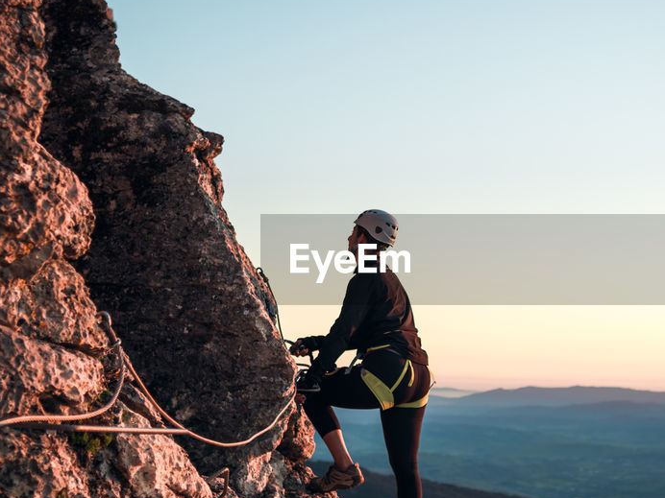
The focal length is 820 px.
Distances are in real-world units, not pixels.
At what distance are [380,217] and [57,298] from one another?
3.95 metres

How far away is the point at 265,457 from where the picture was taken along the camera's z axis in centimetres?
1032

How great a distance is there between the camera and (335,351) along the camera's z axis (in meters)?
9.71

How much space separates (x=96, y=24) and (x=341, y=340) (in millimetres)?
4907

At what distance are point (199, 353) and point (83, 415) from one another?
3143 millimetres

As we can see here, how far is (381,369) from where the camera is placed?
32.2 feet

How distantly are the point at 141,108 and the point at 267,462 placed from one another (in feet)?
15.0

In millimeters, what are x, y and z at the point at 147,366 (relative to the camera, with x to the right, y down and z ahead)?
(-2097, 1354, 9803)

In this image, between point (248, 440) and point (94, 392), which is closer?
point (94, 392)

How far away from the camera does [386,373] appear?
32.2 feet

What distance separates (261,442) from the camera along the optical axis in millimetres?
9937

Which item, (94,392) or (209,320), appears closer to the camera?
(94,392)

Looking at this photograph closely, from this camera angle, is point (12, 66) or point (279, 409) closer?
point (12, 66)

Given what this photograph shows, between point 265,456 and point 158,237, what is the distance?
2964mm

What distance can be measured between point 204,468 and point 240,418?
0.70 m

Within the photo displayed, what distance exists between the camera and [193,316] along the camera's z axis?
997cm

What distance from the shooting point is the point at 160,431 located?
24.2 feet

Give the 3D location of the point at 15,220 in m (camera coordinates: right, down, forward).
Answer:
(-2.39, -0.22, 6.67)

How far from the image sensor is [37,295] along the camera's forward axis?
7060 millimetres

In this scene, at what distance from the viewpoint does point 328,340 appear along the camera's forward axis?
31.9 ft

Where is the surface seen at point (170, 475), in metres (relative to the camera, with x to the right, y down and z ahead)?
(-1.45, 2.07, 7.72)
